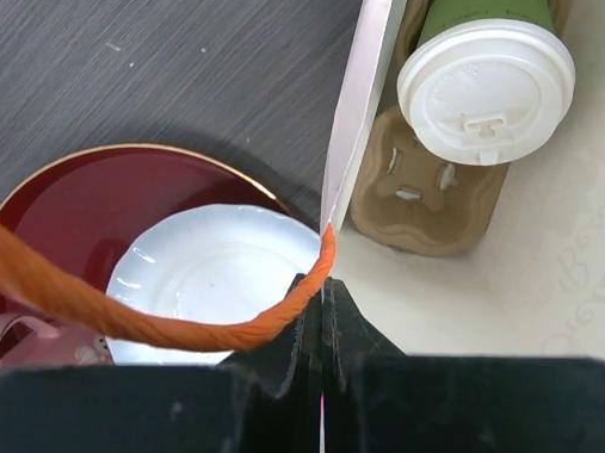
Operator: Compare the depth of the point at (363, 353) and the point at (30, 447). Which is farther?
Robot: point at (363, 353)
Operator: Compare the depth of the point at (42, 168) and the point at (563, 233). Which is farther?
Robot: point at (42, 168)
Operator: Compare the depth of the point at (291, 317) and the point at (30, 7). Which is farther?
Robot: point at (30, 7)
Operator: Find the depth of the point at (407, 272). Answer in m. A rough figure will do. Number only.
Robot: 0.34
